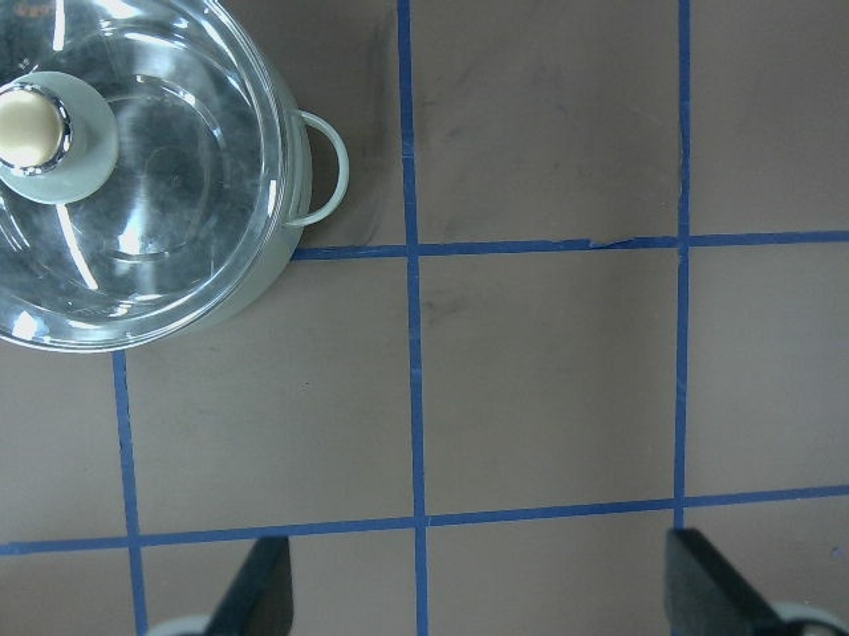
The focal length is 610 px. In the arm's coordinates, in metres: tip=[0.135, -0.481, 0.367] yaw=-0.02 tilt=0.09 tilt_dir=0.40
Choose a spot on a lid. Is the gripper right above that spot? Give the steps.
Lid: at (146, 153)
Spot straight below the gripper: (408, 363)
Error right in the image ≈ -0.178 m
Error up in the image ≈ 0.158 m
Image right, in the arm's axes = (cos(yaw), sin(yaw)) = (cos(-0.02), sin(-0.02)) = (1.000, -0.020)
Image up, in the arm's axes = (-sin(yaw), cos(yaw)) = (0.020, 1.000)
Move = error right * image right + error up * image up = -0.178 * (1.000, -0.020) + 0.158 * (0.020, 1.000) = (-0.175, 0.162) m
Goal = tip + move = (0.135, -0.481) + (-0.175, 0.162) = (-0.040, -0.319) m
Length of the move = sqrt((-0.175)^2 + 0.162^2) = 0.238 m
Lined up (within 0.02 m)? 0.238 >= 0.02, so no
